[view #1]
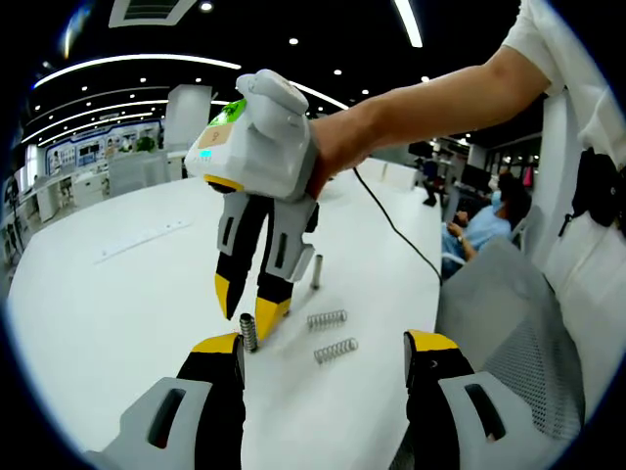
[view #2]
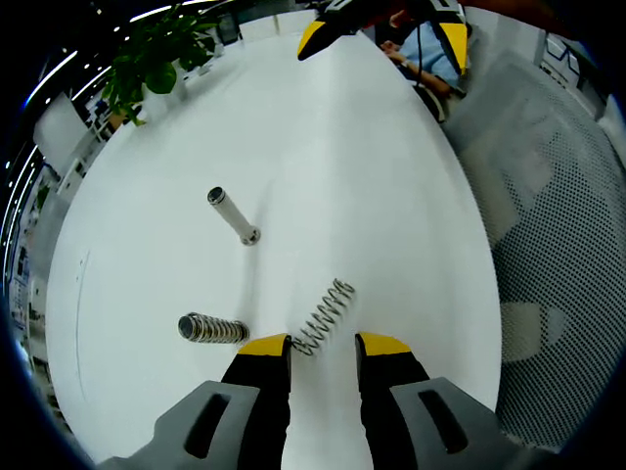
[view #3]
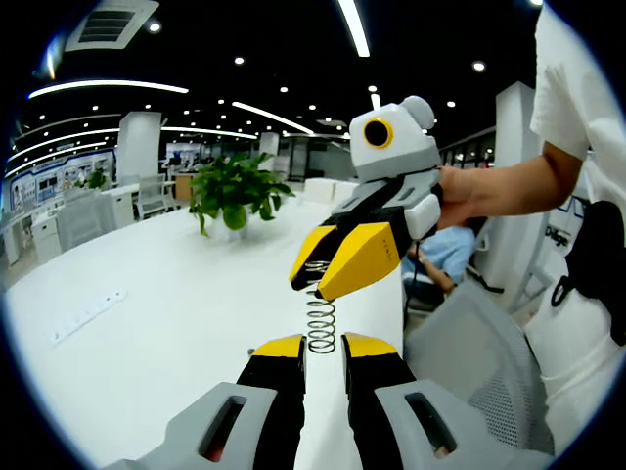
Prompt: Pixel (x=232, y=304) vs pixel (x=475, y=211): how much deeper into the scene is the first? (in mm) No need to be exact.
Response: About 192 millimetres

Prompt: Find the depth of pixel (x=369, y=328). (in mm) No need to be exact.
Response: About 366 millimetres

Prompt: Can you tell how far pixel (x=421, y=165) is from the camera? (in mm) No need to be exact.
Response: About 150 millimetres

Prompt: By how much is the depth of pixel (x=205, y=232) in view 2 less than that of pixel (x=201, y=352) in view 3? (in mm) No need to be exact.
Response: 86 millimetres

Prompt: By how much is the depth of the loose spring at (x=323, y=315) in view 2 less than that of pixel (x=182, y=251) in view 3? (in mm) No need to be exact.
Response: 435 millimetres

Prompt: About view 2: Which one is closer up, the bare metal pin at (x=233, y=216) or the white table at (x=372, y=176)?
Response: The bare metal pin

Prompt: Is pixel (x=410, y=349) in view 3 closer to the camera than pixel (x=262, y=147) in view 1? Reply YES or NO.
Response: NO

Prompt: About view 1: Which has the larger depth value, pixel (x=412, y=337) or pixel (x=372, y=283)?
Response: Pixel (x=372, y=283)

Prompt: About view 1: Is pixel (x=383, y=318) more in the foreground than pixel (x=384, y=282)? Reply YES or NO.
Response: YES

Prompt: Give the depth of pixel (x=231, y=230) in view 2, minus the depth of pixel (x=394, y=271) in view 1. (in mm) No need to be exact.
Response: -235 millimetres

